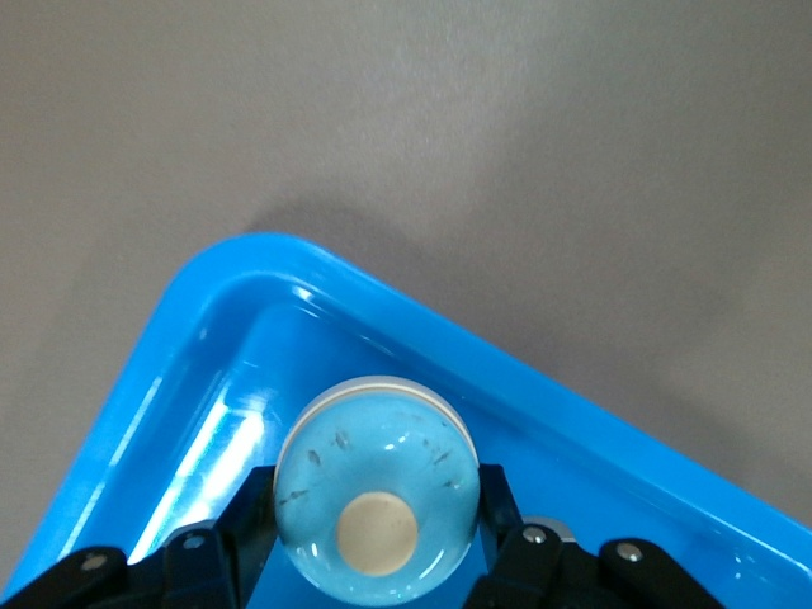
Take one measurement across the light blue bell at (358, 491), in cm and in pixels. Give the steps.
Real size ≈ 5.5 cm
Endpoints: (273, 491), (478, 491)
Size in the image = 478 - 273 = 205 px
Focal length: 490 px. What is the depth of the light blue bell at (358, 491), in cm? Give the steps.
Distance = focal length · real size / size in the image = 490 · 5.5 / 205 = 13.1 cm
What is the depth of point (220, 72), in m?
0.17
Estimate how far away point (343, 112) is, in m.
0.18
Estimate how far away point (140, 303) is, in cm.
18.3
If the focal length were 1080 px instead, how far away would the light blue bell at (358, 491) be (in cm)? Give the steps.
Distance = focal length · real size / size in the image = 1080 · 5.5 / 205 = 29.0 cm
